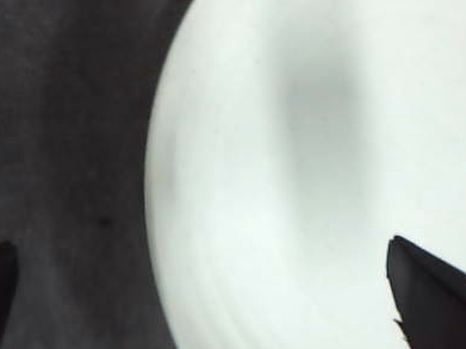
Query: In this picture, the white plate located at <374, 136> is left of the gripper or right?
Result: right
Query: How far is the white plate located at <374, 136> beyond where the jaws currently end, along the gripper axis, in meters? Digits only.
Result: 0.074
